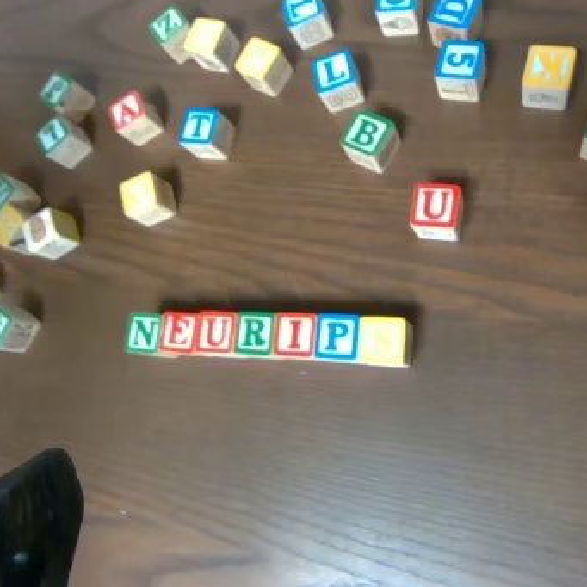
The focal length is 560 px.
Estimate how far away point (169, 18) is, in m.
0.48
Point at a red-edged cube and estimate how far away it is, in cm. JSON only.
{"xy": [438, 198], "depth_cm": 37.1}
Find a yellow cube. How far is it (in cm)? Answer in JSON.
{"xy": [383, 331], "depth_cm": 36.2}
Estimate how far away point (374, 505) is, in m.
0.37
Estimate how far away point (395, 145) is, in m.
0.41
